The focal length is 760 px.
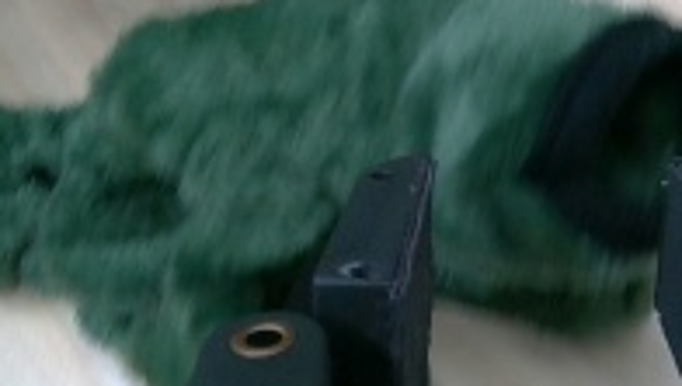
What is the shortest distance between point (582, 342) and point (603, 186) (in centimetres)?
6.1

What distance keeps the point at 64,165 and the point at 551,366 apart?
14.9 cm

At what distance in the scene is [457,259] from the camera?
0.557 feet

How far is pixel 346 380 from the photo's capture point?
2.90 inches

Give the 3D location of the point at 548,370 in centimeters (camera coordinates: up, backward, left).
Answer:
(-4.5, -18.7, -5.3)

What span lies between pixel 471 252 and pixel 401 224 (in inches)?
3.37

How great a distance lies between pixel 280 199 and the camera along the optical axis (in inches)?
7.52

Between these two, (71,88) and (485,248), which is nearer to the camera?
(485,248)

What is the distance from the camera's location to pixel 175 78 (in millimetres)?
209

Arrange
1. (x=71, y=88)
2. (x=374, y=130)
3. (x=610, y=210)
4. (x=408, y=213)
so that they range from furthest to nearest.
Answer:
(x=71, y=88) → (x=374, y=130) → (x=610, y=210) → (x=408, y=213)

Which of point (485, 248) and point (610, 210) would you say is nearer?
point (610, 210)

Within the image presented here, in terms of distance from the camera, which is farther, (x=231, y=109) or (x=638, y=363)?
(x=231, y=109)

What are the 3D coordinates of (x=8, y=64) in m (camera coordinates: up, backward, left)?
(0.051, -0.317, 0.126)

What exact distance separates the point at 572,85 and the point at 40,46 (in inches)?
9.65

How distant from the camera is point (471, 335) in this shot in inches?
7.82

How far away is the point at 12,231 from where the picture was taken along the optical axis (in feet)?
0.797

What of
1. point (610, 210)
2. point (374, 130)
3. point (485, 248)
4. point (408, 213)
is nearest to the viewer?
point (408, 213)

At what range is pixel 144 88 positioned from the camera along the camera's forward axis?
8.32 inches

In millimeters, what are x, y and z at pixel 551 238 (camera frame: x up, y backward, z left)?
(-9, -147, -42)

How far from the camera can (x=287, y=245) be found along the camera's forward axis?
0.603 feet

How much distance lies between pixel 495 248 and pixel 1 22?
256 mm

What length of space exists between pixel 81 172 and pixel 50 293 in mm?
44

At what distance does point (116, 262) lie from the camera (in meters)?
0.217
